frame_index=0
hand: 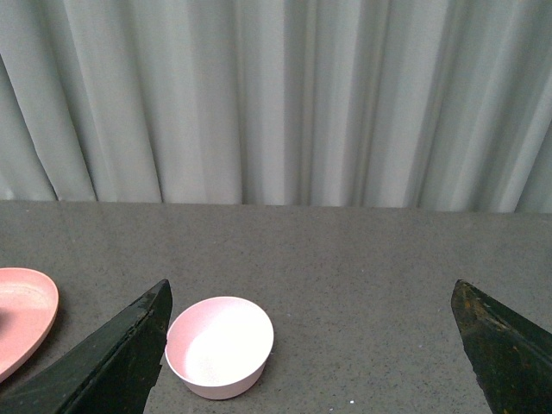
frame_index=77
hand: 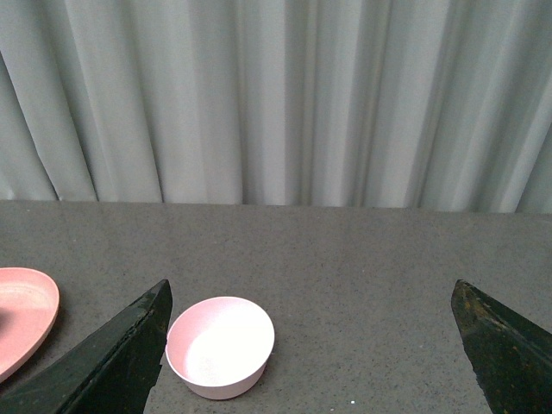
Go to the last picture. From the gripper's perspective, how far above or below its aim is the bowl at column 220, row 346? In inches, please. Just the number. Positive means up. -11.5
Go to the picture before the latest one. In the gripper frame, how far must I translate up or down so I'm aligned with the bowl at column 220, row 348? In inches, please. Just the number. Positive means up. -11.5
